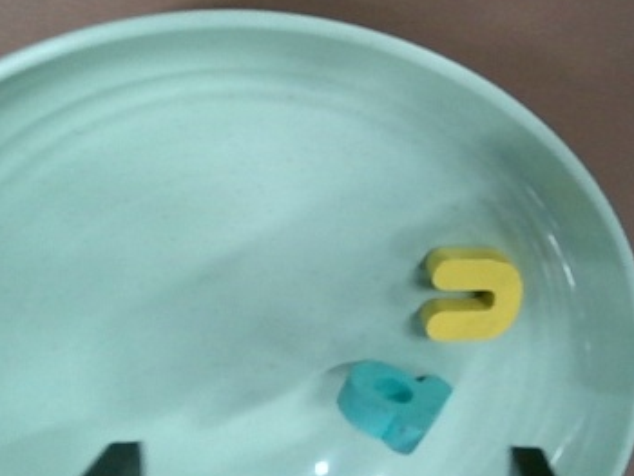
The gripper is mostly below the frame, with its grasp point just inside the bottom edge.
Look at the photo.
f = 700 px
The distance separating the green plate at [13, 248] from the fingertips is 9 cm.
